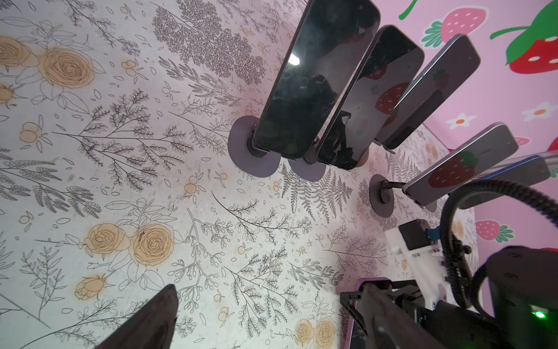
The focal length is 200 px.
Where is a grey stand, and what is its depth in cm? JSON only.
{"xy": [258, 163], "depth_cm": 27.8}
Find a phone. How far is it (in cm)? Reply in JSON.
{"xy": [338, 26], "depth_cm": 16.7}
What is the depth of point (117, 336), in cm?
6.4
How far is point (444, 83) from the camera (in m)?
0.273
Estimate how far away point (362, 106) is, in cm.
23.2
